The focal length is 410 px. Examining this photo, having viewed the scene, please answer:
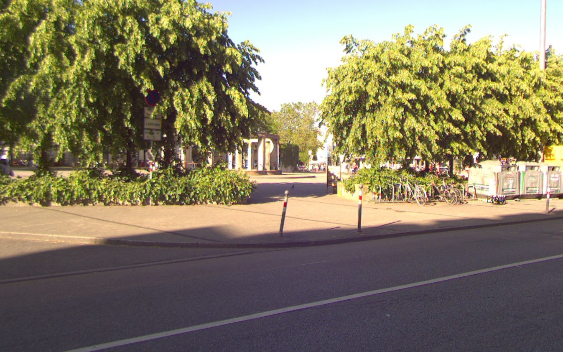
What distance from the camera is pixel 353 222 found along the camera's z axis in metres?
10.6

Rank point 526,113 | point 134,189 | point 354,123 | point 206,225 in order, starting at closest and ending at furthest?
point 206,225 < point 134,189 < point 354,123 < point 526,113

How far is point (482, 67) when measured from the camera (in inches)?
658

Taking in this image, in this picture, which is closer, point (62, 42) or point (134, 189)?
point (62, 42)

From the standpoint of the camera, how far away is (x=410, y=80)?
1489cm

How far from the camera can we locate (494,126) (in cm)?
1815

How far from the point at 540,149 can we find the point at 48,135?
21247 mm

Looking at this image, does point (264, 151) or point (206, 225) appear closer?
point (206, 225)

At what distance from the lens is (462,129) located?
17785 mm

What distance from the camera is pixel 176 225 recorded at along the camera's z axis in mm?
9673

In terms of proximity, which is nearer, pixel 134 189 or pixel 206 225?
pixel 206 225

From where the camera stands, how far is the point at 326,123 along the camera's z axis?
16.2 m

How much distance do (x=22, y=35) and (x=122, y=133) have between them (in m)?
4.81

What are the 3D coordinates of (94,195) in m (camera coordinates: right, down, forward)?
(-5.91, 0.57, 13.42)

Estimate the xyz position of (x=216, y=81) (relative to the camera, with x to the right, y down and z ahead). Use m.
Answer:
(-2.18, -3.10, 14.00)

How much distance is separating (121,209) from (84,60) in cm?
405

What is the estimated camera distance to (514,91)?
17.7 meters

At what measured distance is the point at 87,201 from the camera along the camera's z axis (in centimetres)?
1349

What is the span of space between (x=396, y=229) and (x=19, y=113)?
11356 mm

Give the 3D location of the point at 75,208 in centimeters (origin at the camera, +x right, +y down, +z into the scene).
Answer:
(-580, 86, 1202)

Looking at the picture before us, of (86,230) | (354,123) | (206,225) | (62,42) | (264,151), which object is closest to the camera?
(86,230)

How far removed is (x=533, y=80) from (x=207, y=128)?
15609 millimetres

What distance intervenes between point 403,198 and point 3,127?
1378 centimetres
